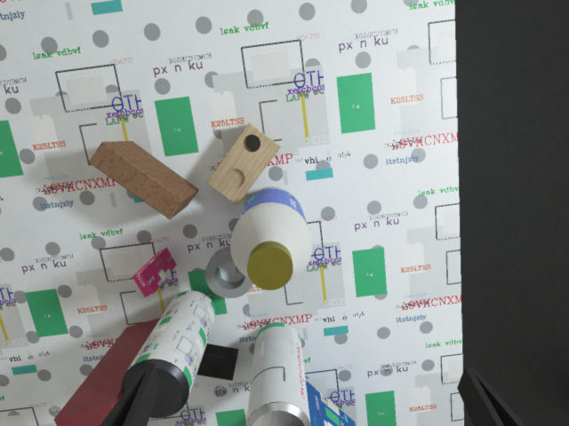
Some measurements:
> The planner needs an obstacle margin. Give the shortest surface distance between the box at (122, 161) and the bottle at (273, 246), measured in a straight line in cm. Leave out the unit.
5.1
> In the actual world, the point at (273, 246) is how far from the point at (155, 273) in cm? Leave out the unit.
16.4
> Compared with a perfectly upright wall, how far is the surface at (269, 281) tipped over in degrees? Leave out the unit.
90
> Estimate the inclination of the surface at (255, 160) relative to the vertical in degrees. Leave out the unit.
90
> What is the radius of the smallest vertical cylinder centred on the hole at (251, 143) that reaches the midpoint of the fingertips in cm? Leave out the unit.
8.5
